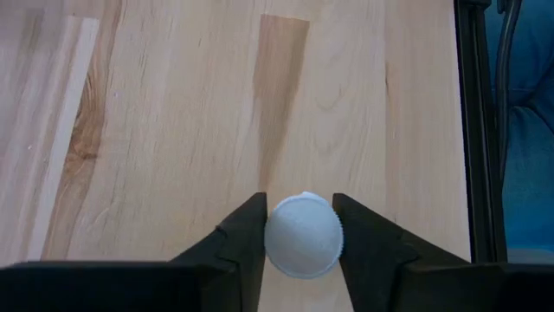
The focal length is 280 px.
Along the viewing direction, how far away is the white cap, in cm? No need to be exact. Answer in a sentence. That's 9cm.
